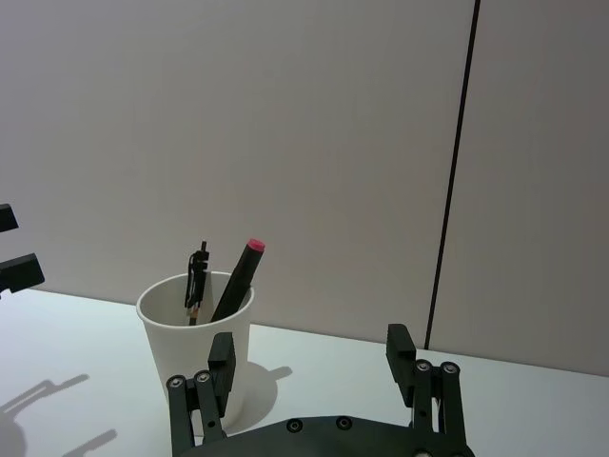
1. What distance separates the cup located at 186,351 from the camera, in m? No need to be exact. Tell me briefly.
Roughly 0.26 m from the viewpoint.
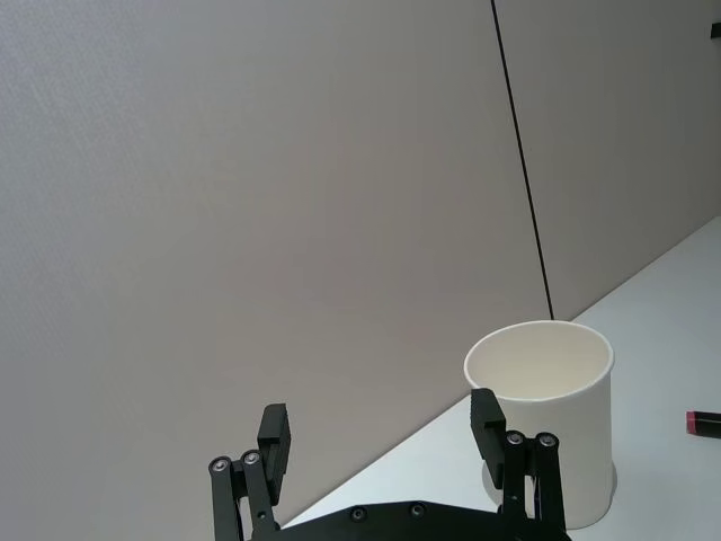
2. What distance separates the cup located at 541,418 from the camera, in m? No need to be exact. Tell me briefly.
Roughly 0.24 m from the viewpoint.
